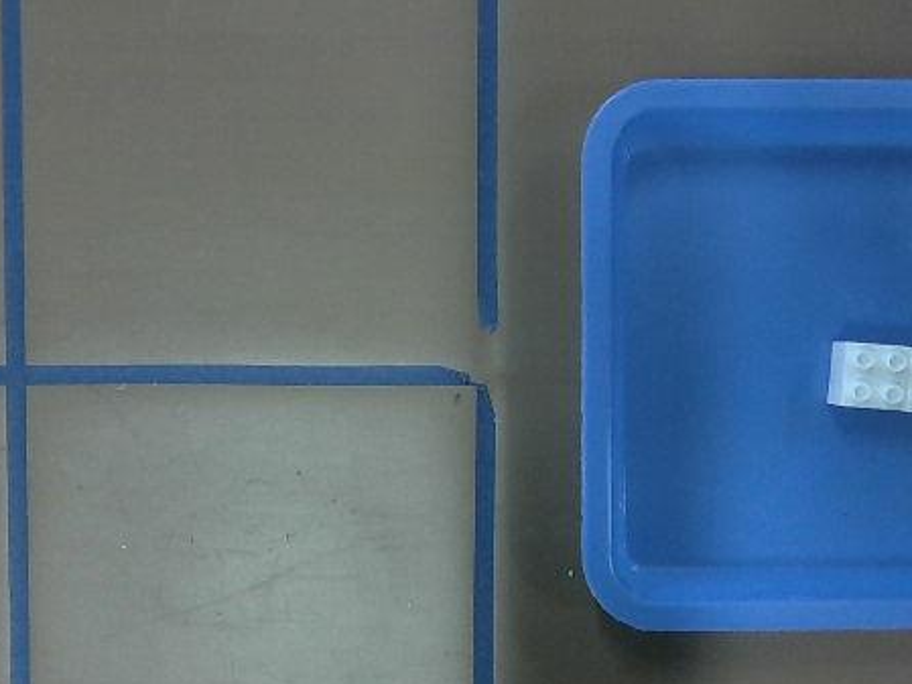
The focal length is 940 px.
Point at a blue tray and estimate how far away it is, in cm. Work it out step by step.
Pixel: (770, 222)
Opposite edges: (861, 82), (861, 628)
Size in the image = 628 − 82 = 546 px
Real size ≈ 26.3 cm
Distance from the camera = focal length × real size / size in the image = 940 × 26.3 / 546 = 45.3 cm
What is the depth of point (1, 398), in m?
0.481
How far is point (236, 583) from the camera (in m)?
0.487
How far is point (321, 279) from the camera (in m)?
0.480
